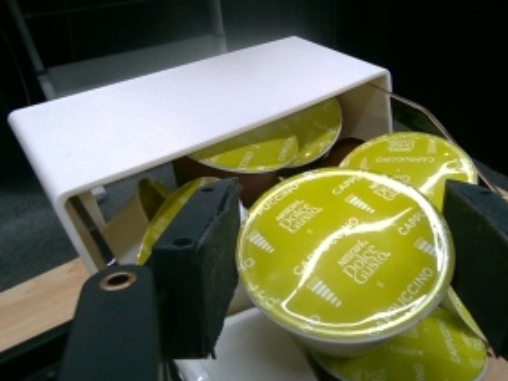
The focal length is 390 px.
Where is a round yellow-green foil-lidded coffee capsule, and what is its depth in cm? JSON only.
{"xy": [375, 241], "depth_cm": 8.6}
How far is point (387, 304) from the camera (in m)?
0.077
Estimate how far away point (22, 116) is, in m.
0.137
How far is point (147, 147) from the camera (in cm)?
12.1
